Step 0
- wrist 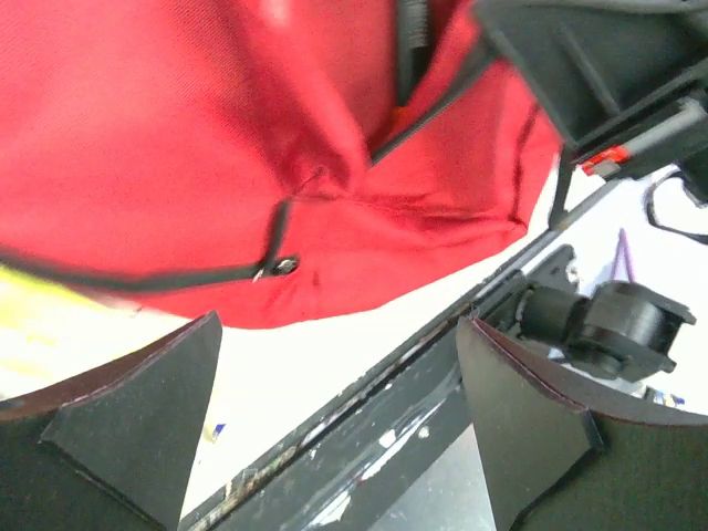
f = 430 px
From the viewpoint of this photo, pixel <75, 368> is 22.3 centimetres away.
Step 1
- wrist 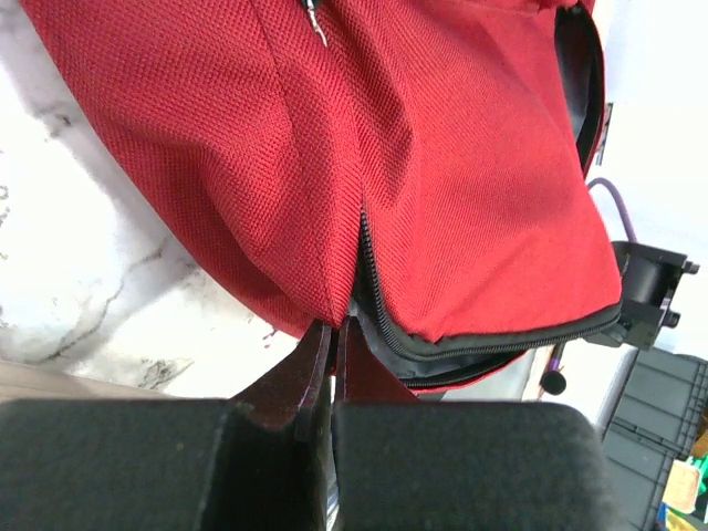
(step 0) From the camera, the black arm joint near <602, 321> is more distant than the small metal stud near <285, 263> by 13.0 centimetres.
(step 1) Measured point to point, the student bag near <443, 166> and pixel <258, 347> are 12.0 centimetres apart.
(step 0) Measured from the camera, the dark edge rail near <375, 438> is 40.2 centimetres away.
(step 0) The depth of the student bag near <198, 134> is 21.3 centimetres.
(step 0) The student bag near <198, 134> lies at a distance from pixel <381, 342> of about 23.6 centimetres.
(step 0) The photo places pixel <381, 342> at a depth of 38.3 centimetres.
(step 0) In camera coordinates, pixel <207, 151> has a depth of 21.6 centimetres.
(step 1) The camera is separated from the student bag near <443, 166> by 15.3 centimetres.
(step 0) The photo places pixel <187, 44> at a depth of 20.0 centimetres.
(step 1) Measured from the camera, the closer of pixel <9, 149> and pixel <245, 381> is pixel <9, 149>.
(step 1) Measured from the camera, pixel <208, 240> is 13.0 centimetres away.
